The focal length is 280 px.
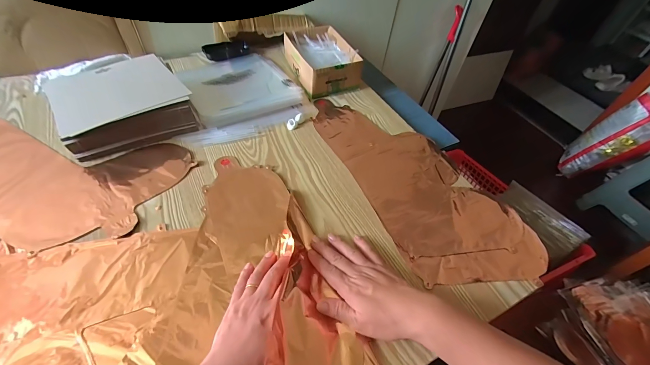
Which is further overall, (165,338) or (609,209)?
(609,209)

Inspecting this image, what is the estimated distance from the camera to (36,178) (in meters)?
0.46

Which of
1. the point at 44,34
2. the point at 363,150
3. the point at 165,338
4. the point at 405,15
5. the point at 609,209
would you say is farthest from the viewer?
the point at 609,209

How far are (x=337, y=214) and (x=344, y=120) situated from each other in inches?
9.28

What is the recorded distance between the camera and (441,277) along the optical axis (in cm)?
39.0

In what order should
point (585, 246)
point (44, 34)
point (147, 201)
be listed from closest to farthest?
point (147, 201), point (44, 34), point (585, 246)

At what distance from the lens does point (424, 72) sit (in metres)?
1.24

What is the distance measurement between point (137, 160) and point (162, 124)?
0.249ft

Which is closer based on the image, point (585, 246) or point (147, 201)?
point (147, 201)

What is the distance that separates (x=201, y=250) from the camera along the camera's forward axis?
394 mm

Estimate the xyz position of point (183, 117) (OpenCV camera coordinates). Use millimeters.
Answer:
(-260, -119, 524)

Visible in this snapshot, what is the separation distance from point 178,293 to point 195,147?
27.0 cm

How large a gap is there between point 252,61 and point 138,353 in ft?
2.17

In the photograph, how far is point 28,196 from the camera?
43.9 centimetres

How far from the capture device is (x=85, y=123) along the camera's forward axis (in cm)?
46.4

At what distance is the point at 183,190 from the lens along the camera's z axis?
1.514 ft

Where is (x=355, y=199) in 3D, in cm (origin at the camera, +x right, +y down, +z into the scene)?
(5.0, 2.7, 47.0)

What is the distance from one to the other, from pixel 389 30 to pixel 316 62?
1.694 feet

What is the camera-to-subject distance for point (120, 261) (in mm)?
377

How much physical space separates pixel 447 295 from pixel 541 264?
16.4 centimetres

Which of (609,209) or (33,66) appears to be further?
(609,209)

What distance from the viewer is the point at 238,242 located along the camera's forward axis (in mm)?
405

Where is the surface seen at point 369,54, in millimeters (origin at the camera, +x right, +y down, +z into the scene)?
(160, -463, 1027)
